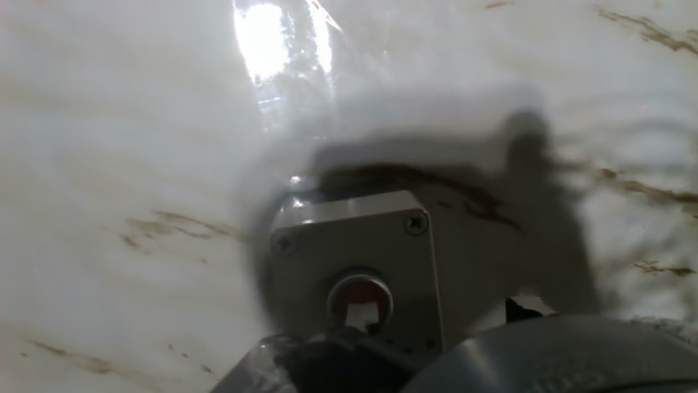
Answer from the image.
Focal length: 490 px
Checking: how far is the point at column 653, row 52 from my camera right now? I need it in centimeters. Digits only.
=> 29.6
Depth of the point at column 316, row 326 from the viewer? I need it in centimeters. Digits only.
=> 22.5
Is the point at column 143, row 182 at a shallower depth than the point at column 400, row 218? (Y/N)
=> N
So how far away from us is the point at column 647, row 152 in this picture? I need it in centimeters. Digits only.
=> 31.0
Estimate depth: the point at column 560, row 47. I need it in centimeters. Digits only.
=> 29.2
Estimate the distance between the camera and the point at column 494, row 294. I need it in centimeters. Digits only.
=> 32.3
How far is it from the point at column 316, row 326 over to the point at column 653, row 52? I need it in centimeters. Digits only.
=> 25.4
